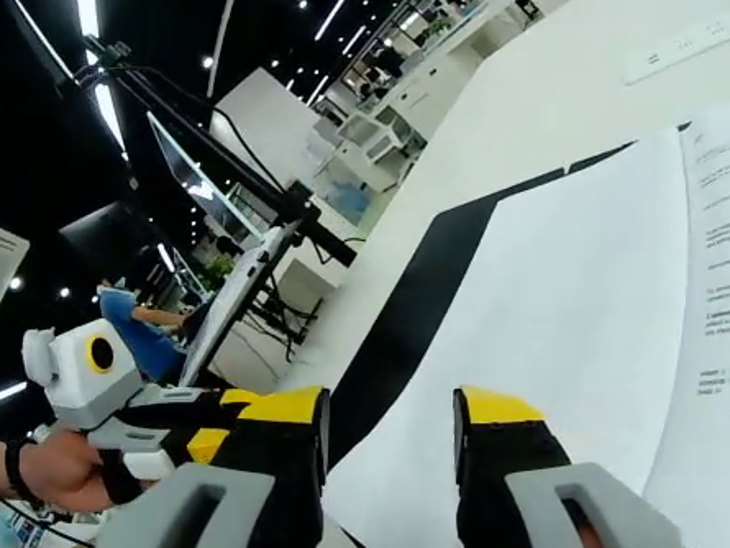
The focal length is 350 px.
I want to know how far the blank page near (568,317) is from the camera. Reply in plain English.
Answer:
Maybe 0.16 m.
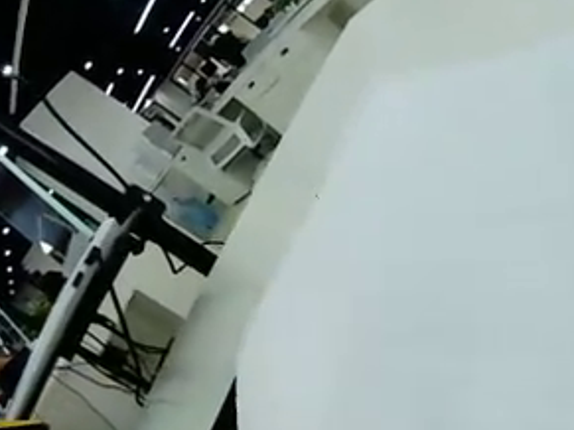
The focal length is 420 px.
I want to know how far the page near (541,332) is from the camera. Reply in plain English.
Answer:
Maybe 0.11 m.
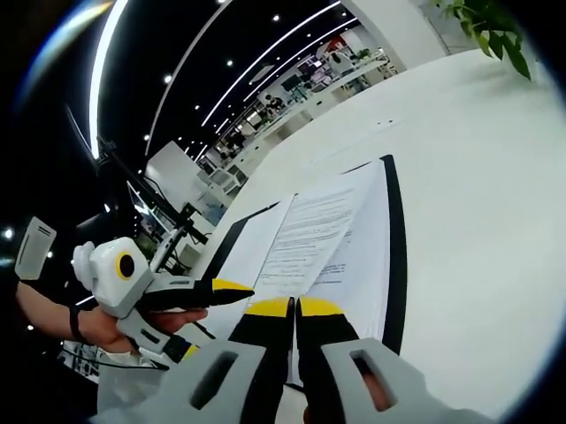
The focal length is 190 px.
I want to know how far the folder near (390,230) is from the camera. Reply in plain English.
Answer:
Maybe 0.17 m.
